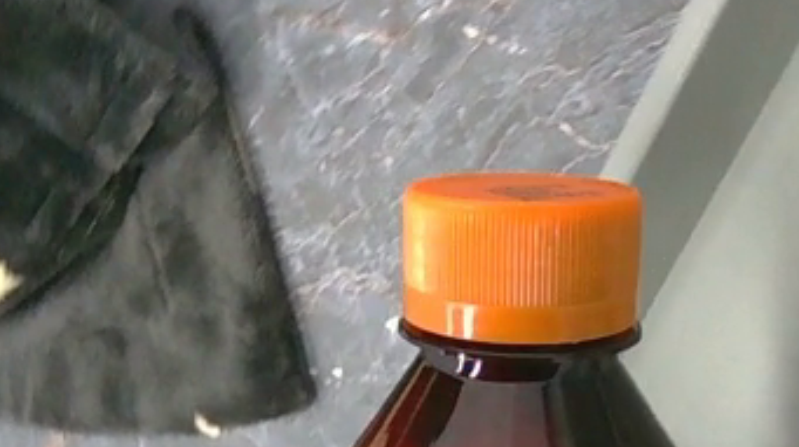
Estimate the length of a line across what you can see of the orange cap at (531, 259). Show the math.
Actual span ≈ 2.7 cm
Edge pixels: (401, 259), (640, 259)
Apparent span = 640 − 401 = 239 px
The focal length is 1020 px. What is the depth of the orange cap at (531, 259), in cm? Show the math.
Distance from the camera = focal length × actual span / apparent span = 1020 × 2.7 / 239 = 11.5 cm
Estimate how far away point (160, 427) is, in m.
0.331
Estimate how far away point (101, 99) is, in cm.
27.9
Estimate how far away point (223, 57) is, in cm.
30.8
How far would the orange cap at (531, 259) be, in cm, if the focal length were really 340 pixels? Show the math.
Distance from the camera = focal length × actual span / apparent span = 340 × 2.7 / 239 = 3.8 cm
